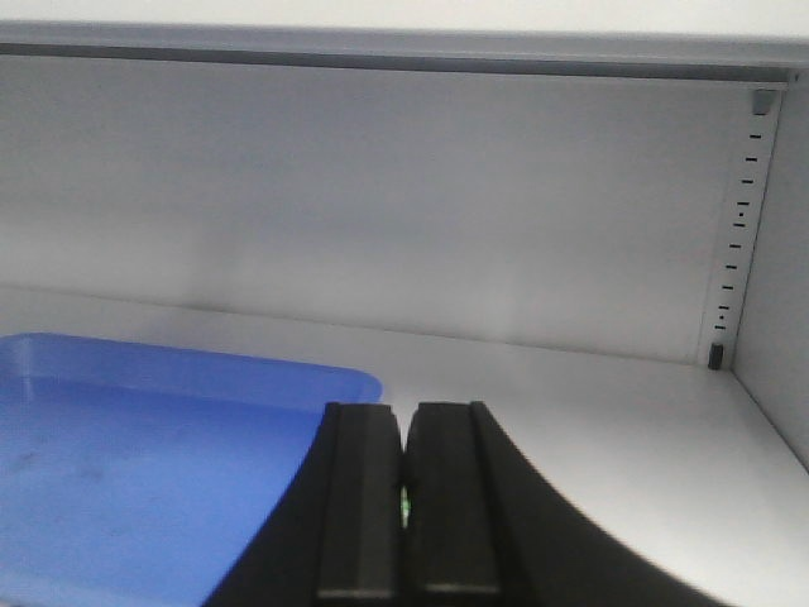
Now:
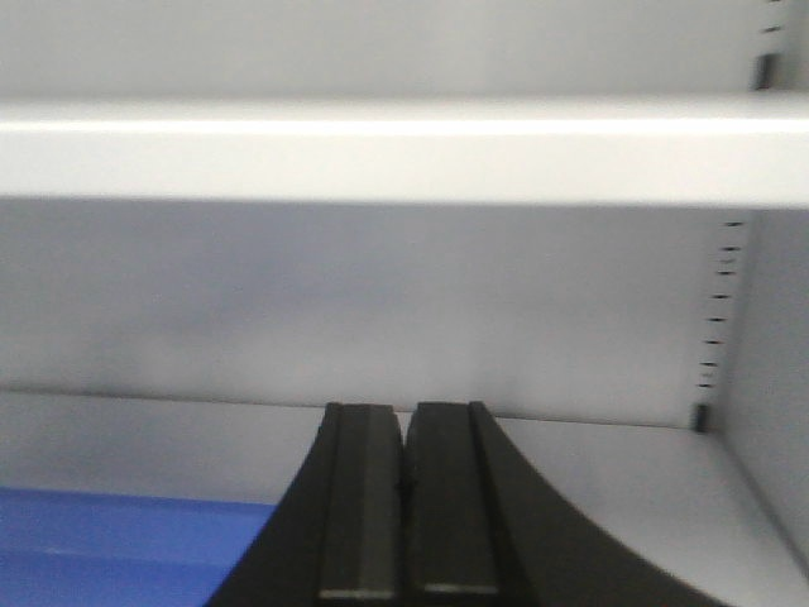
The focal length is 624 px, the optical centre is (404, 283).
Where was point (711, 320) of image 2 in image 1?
[725, 267]
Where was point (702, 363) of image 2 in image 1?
[717, 306]
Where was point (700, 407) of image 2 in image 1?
[716, 347]
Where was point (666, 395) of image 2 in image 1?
[684, 336]
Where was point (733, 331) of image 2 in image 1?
[746, 278]
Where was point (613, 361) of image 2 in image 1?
[637, 302]
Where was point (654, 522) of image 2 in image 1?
[664, 422]
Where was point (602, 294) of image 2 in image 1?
[629, 240]
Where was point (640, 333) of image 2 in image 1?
[662, 277]
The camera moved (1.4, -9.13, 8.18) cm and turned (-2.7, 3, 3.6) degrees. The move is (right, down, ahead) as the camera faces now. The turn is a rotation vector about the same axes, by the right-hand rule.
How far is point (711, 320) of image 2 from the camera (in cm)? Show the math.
In image 1: (725, 267)
Lens distortion: small
Without the rotation = (725, 267) rotated by (2.7, -3, -3.6) degrees = (683, 220)
Parallax in y = 220 - 320 = -100 px
Pixels from centre = 220 - 283 = -63 px
Depth = (focal length * move down - pixels from centre * move ahead) / parallax = (624 * (-9.13) - (-63) * 8.18) / (-100) = (-5697.12 - (-515.34)) / (-100) = -5181.78 / (-100) = 51.8 cm
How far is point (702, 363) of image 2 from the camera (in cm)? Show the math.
In image 1: (717, 306)
Lens distortion: small
Without the rotation = (717, 306) rotated by (2.7, -3, -3.6) degrees = (677, 258)
Parallax in y = 258 - 363 = -105 px
Pixels from centre = 258 - 283 = -25 px
Depth = (focal length * move down - pixels from centre * move ahead) / parallax = (624 * (-9.13) - (-25) * 8.18) / (-105) = (-5697.12 - (-204.5)) / (-105) = -5492.62 / (-105) = 52.3 cm
